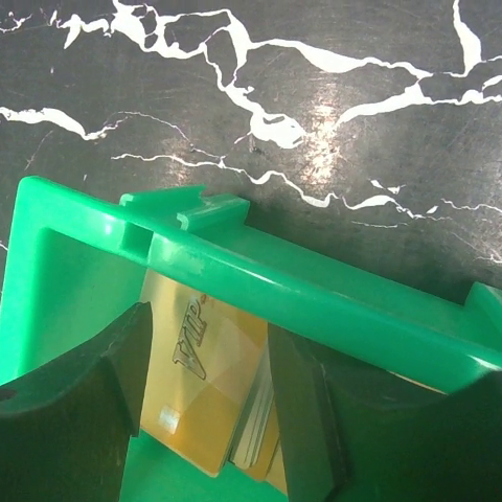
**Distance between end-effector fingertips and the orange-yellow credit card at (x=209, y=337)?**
0.8 in

